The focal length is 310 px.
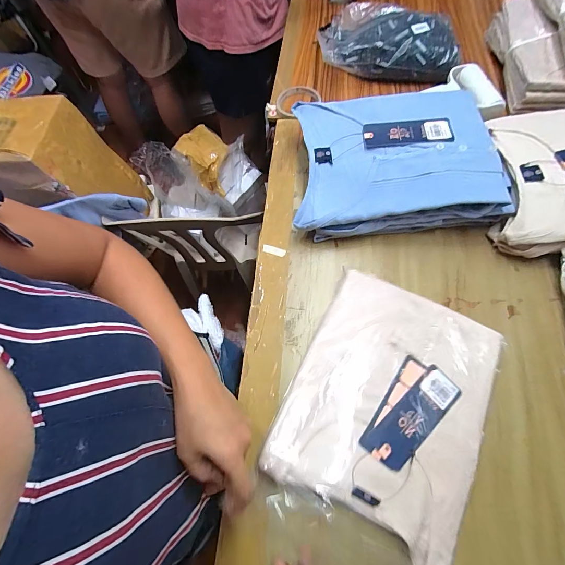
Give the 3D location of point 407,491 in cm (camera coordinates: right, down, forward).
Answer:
(12.8, 21.4, 31.8)

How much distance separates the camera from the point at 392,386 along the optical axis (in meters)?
0.356

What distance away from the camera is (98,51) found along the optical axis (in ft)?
3.589

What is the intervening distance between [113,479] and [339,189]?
0.398 metres

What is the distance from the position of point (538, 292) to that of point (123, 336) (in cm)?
50.6

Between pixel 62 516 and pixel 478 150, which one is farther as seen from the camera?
pixel 478 150

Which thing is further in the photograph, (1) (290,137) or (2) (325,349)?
(1) (290,137)

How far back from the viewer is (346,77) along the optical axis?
1.988 ft

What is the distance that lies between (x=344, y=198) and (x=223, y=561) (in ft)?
1.465

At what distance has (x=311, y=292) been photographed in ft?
1.404

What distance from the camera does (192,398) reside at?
27.5 cm

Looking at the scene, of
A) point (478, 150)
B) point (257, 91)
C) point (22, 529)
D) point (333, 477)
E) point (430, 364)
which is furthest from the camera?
point (257, 91)

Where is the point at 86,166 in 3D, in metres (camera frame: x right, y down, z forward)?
(-0.485, -0.289, 0.742)

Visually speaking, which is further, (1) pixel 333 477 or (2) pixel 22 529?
(1) pixel 333 477

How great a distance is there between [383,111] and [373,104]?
0.024 metres

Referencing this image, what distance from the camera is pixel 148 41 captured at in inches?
40.62

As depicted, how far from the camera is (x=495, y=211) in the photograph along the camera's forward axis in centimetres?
41.5

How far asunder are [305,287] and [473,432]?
255mm

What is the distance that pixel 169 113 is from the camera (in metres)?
1.381

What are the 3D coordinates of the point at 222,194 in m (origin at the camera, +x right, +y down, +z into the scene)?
(-0.161, -0.237, 0.814)

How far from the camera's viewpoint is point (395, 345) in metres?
0.373

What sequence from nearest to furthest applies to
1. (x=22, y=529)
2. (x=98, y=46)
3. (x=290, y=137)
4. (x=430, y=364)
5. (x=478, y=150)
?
(x=22, y=529), (x=430, y=364), (x=478, y=150), (x=290, y=137), (x=98, y=46)

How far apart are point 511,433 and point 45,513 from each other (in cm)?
43.6
